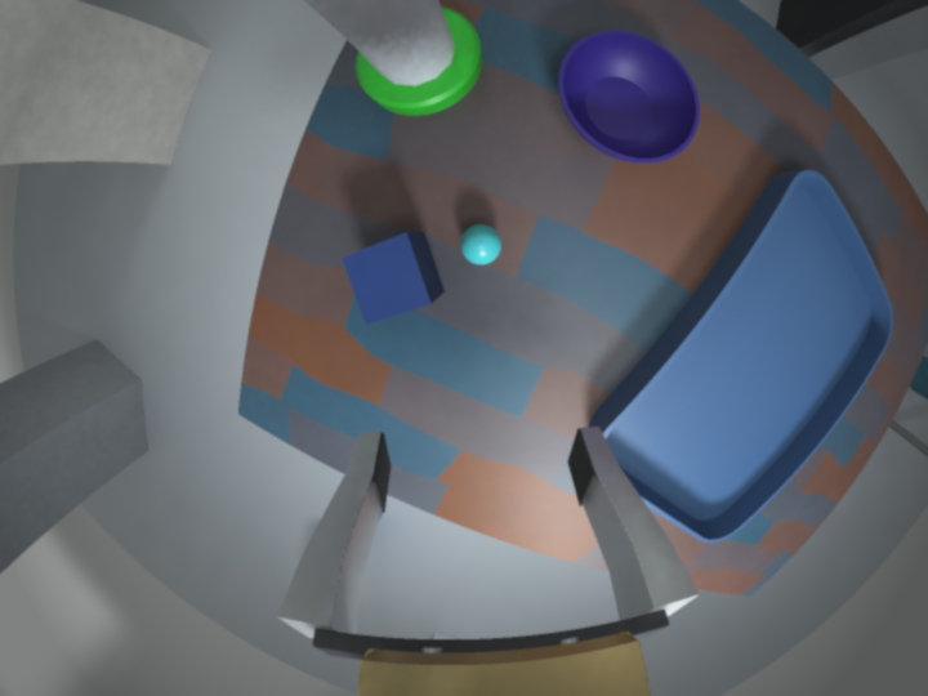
- Does the direction the gripper faces take it within 2 cm of the ball seen at 481,244?
(A) No
(B) Yes
- A
- Must the end effector translate rightward to align with the tray seen at 753,364?
(A) Yes
(B) No
- A
- How far apart are the jaw tips and the bowl seen at 629,97?
(A) 48 cm
(B) 25 cm
- B
- If the gripper were to line up with the cube seen at 393,276, would it shift left or right?
(A) right
(B) left
- B
- How deep is the tray seen at 753,364 relative to the fingertips, in the gripper's pointing direction?
(A) 6 cm
(B) 14 cm
(C) 9 cm
- C
